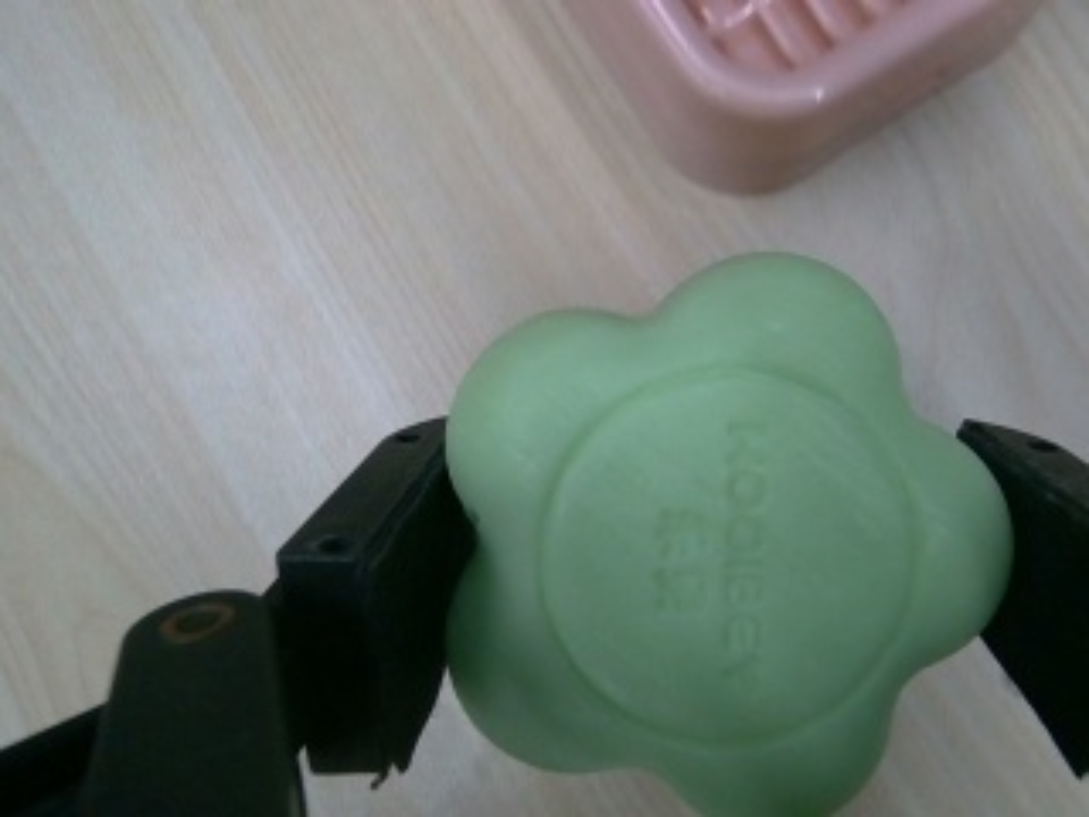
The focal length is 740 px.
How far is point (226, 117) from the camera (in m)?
0.148
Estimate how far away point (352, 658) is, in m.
0.065
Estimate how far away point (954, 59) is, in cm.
13.7
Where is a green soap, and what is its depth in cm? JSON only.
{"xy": [743, 556], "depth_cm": 6.8}
